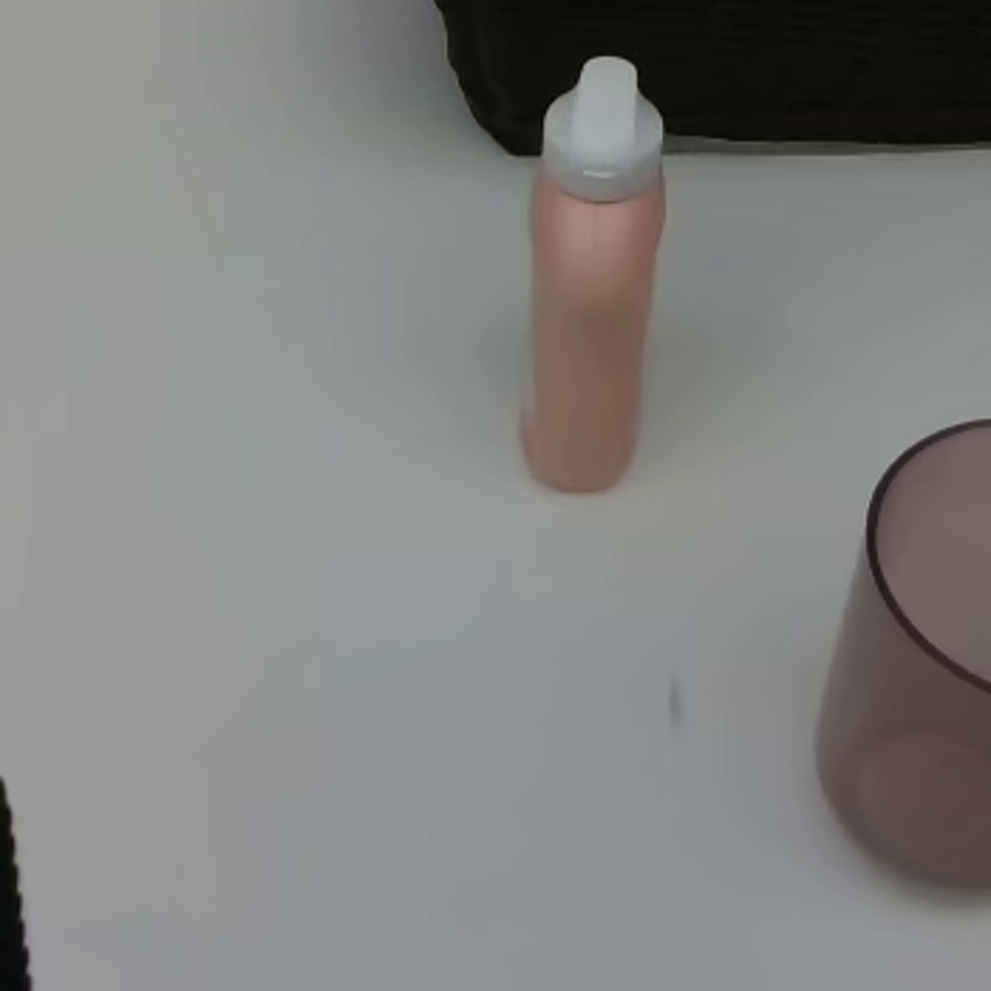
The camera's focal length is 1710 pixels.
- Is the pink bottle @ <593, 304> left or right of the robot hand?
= right
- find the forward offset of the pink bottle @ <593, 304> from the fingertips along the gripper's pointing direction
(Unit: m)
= 0.288
